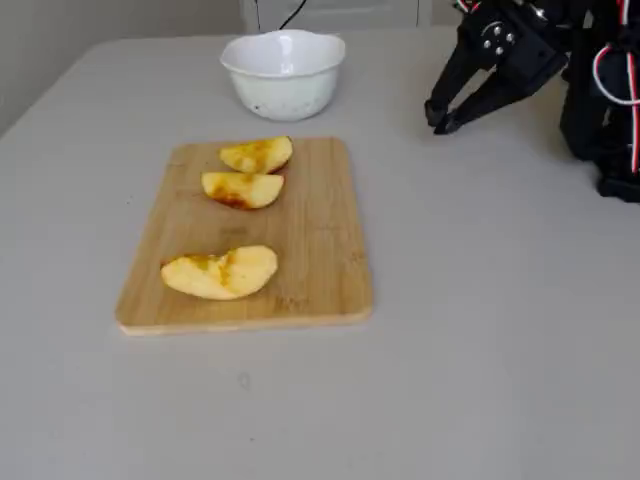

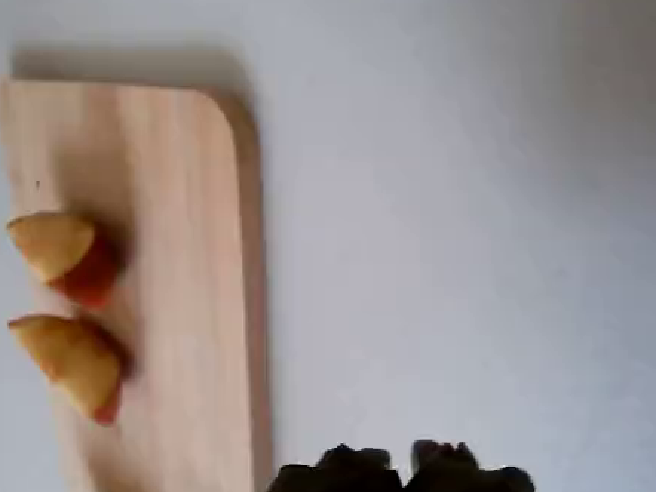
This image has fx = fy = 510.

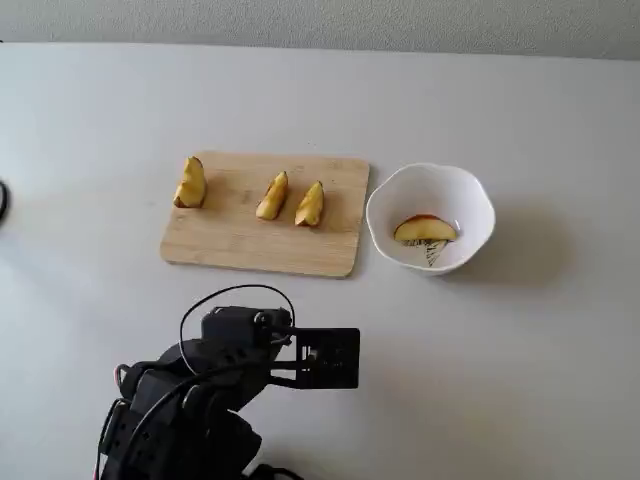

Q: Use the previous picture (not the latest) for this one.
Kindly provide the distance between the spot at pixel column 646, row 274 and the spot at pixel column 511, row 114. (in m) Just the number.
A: 0.039
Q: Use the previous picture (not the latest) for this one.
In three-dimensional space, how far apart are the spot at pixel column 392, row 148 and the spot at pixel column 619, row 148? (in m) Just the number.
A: 0.045
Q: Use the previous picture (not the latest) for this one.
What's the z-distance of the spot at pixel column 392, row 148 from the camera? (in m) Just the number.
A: 0.122
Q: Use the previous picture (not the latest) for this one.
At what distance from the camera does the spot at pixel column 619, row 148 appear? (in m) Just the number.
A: 0.097
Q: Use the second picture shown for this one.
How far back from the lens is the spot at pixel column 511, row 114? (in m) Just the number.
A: 0.105
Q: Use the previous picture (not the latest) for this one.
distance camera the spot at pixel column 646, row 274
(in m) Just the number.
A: 0.100
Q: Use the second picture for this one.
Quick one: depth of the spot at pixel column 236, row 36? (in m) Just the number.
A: 0.138
